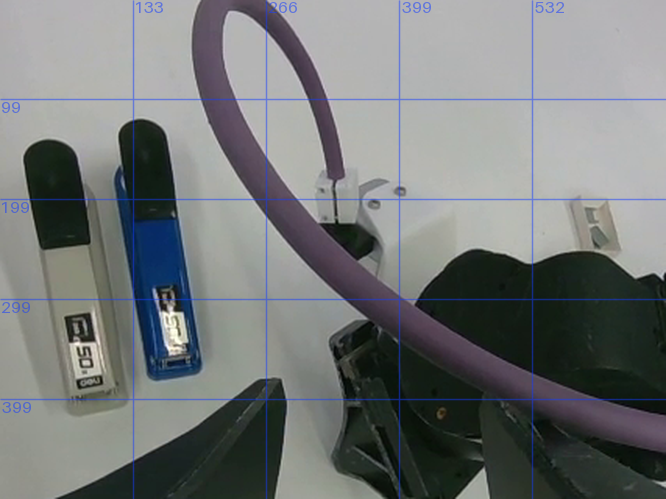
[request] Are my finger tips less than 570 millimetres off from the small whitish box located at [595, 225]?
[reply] Yes
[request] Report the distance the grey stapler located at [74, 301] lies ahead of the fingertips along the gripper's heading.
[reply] 133 millimetres
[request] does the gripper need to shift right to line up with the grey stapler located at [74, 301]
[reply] No
